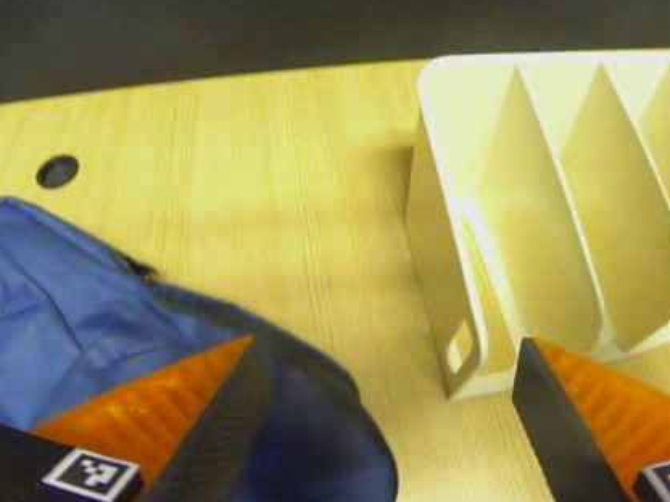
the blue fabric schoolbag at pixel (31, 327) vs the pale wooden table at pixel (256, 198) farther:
pale wooden table
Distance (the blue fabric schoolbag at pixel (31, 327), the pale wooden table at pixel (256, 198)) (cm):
28
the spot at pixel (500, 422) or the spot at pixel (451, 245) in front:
spot at pixel (451, 245)
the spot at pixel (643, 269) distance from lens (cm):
39
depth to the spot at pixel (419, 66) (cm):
64
